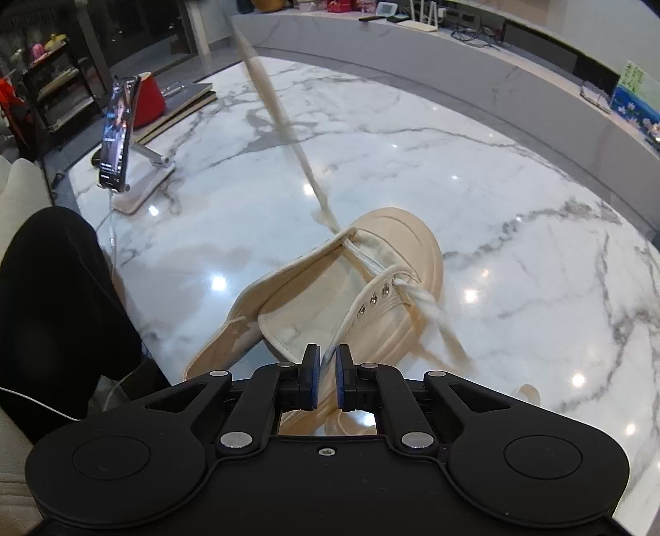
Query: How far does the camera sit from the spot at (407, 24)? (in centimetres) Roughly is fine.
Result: approx. 117 centimetres
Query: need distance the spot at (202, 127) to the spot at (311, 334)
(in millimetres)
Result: approx. 463 millimetres
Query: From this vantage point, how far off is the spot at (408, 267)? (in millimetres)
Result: approx. 227 millimetres
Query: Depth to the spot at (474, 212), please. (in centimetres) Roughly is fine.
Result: approx. 33 centimetres
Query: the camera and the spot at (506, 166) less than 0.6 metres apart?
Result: yes
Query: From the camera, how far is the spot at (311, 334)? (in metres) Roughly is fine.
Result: approx. 0.21 metres
